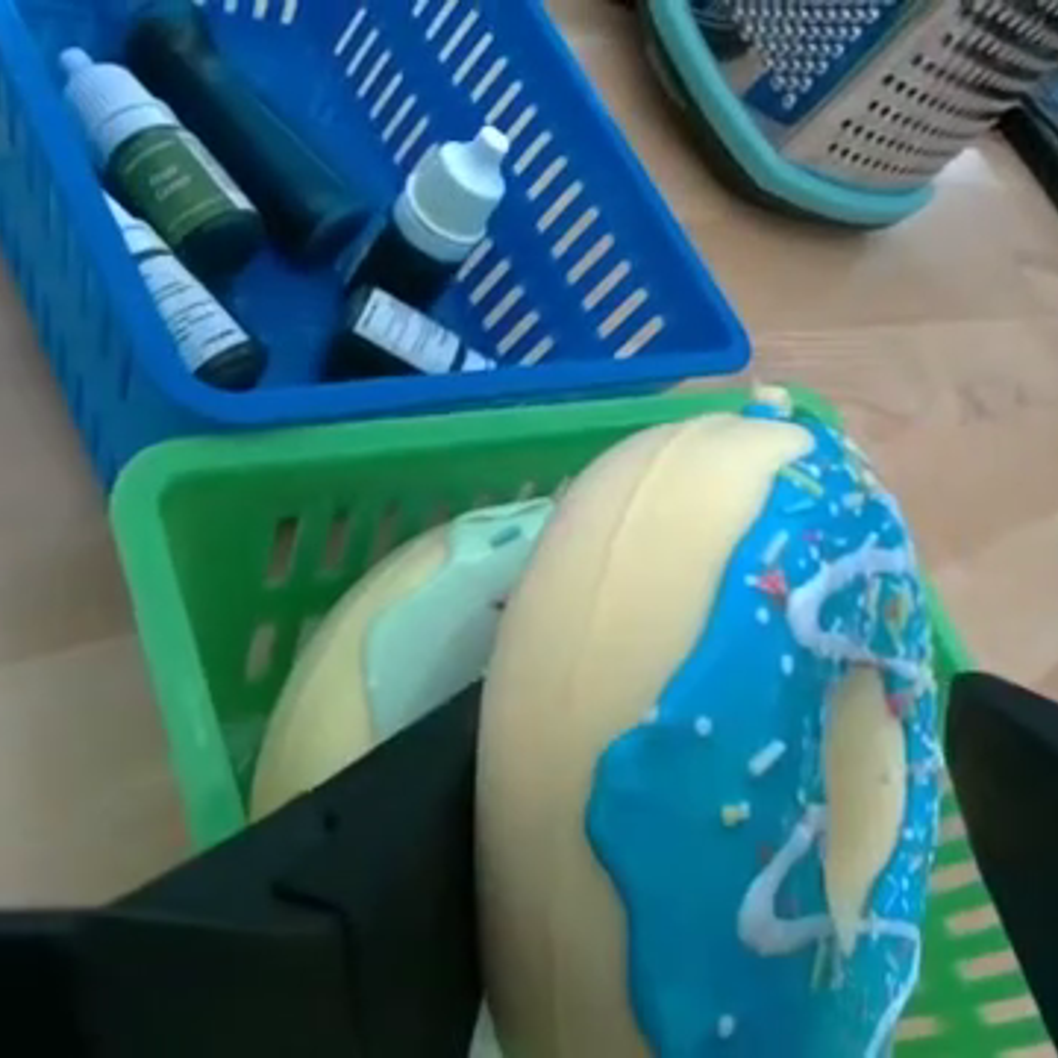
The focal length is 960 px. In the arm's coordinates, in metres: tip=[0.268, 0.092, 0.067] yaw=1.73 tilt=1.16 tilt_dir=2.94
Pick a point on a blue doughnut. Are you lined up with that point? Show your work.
Blue doughnut: pixel (706, 806)
Spot straight below the gripper: (733, 705)
Error right in the image: about -0.021 m
Error up in the image: about -0.024 m
Image right, in the arm's axes = (cos(yaw), sin(yaw)) = (cos(1.73), sin(1.73)) = (-0.159, 0.987)
Image up, in the arm's axes = (-sin(yaw), cos(yaw)) = (-0.987, -0.159)
Move = error right * image right + error up * image up = -0.021 * (-0.159, 0.987) + (-0.024) * (-0.987, -0.159) = (0.027, -0.017) m
New position = tip + move = (0.268, 0.092) + (0.027, -0.017) = (0.295, 0.075) m
Distance to move = sqrt(0.027^2 + (-0.017)^2) = 0.032 m
Lined up (within 0.02 m)? 0.032 >= 0.02, so no
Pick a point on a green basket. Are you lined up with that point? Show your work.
Green basket: pixel (263, 515)
Spot straight below the gripper: (733, 705)
Error right in the image: about -0.050 m
Error up in the image: about 0.020 m
Image right, in the arm's axes = (cos(yaw), sin(yaw)) = (cos(1.73), sin(1.73)) = (-0.159, 0.987)
Image up, in the arm's axes = (-sin(yaw), cos(yaw)) = (-0.987, -0.159)
Move = error right * image right + error up * image up = -0.050 * (-0.159, 0.987) + 0.020 * (-0.987, -0.159) = (-0.012, -0.053) m
New position = tip + move = (0.268, 0.092) + (-0.012, -0.053) = (0.256, 0.039) m
Distance to move = sqrt((-0.012)^2 + (-0.053)^2) = 0.054 m
Lined up (within 0.02 m)? 0.054 >= 0.02, so no
